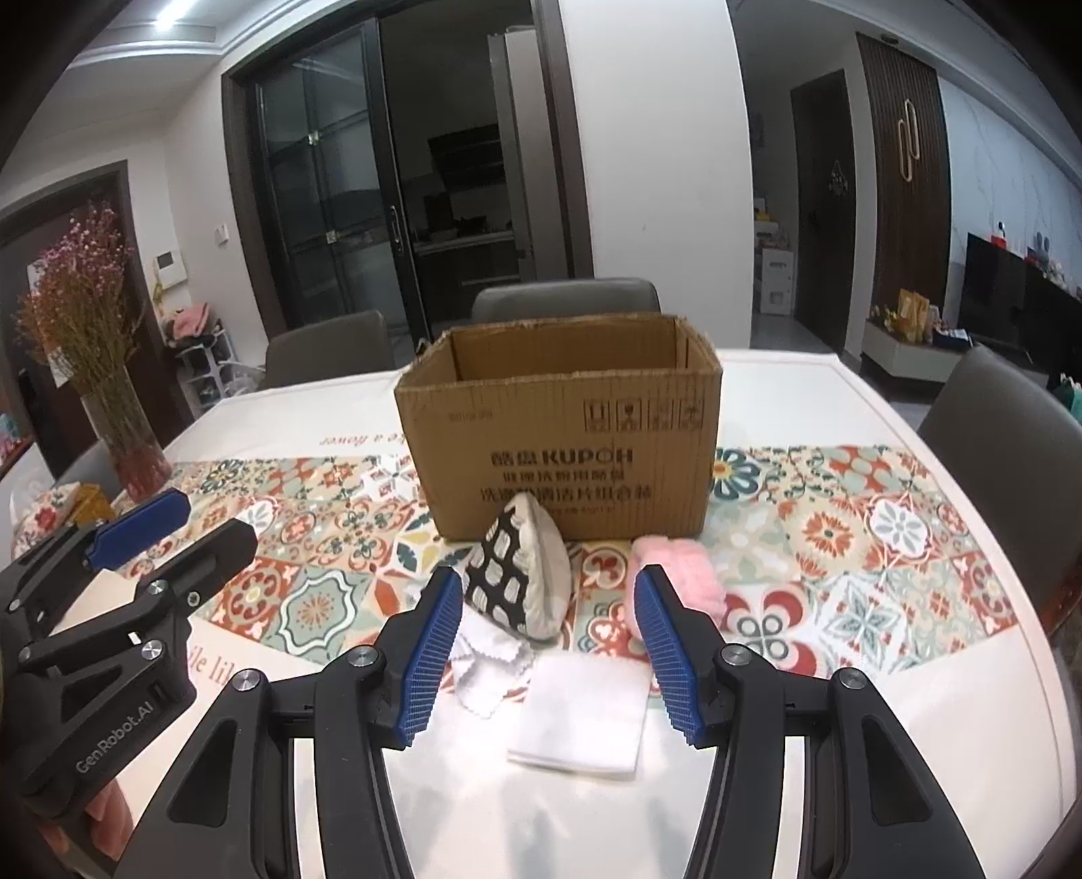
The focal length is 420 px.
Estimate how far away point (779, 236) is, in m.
2.903
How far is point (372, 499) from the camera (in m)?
0.438
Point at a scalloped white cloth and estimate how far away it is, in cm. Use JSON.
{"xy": [484, 667], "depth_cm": 25.9}
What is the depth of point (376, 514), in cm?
41.8
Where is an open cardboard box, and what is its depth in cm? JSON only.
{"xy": [562, 447], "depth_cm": 29.4}
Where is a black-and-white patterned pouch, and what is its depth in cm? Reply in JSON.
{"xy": [525, 582], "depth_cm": 27.1}
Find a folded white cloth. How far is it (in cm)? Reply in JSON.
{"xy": [582, 710], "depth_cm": 23.1}
